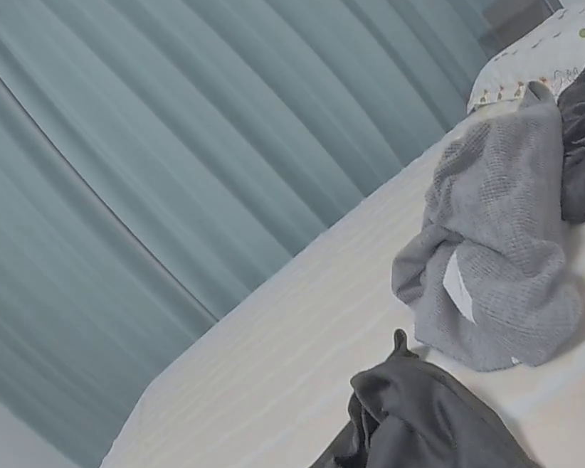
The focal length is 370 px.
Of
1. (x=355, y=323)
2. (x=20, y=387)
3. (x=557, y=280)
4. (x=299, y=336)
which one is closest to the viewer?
(x=557, y=280)

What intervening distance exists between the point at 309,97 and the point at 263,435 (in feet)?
4.04

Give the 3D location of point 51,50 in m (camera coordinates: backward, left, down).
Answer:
(-1.397, 1.005, -0.809)

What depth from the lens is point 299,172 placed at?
141.8cm

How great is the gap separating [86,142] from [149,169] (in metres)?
0.31

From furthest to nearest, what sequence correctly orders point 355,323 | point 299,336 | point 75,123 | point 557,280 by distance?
point 75,123, point 299,336, point 355,323, point 557,280

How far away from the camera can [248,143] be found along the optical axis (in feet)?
4.64

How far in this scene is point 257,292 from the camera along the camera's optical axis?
45.48 inches

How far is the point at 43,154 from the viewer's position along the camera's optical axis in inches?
58.85

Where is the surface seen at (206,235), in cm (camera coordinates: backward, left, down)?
(-150.3, 34.5, 0.1)

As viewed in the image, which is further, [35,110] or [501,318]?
[35,110]

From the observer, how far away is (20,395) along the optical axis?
185.5 centimetres

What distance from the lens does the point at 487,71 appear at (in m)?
0.91

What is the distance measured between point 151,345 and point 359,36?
155.5 centimetres

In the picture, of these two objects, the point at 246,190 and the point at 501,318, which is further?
the point at 246,190

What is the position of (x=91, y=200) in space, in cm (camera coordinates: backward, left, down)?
(-151.7, 85.0, -17.1)

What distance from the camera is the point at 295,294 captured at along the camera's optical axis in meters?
0.77

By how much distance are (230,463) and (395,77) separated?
1.34 m

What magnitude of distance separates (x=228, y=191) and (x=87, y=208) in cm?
63.3

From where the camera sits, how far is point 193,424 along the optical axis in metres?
0.56

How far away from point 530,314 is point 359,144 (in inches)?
49.45

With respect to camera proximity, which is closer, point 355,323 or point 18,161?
point 355,323

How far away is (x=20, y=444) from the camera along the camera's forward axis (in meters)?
1.80
